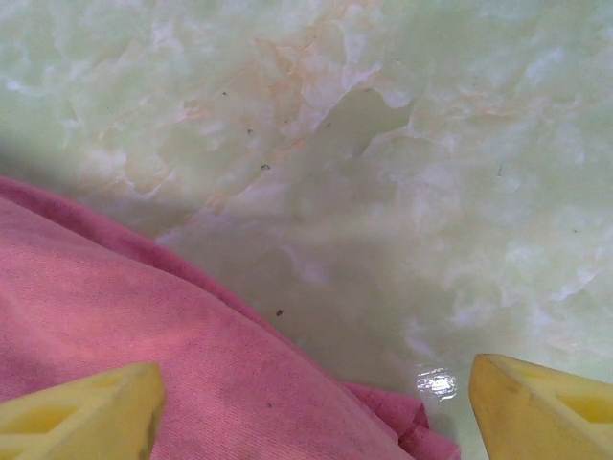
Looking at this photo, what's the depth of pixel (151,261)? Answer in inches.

6.9 inches.

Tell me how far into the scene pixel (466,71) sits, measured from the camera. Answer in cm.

17.8 centimeters.

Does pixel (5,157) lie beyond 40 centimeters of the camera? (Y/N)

N.

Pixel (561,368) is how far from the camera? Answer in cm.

17.8 centimeters.

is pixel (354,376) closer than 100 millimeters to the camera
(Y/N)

N.

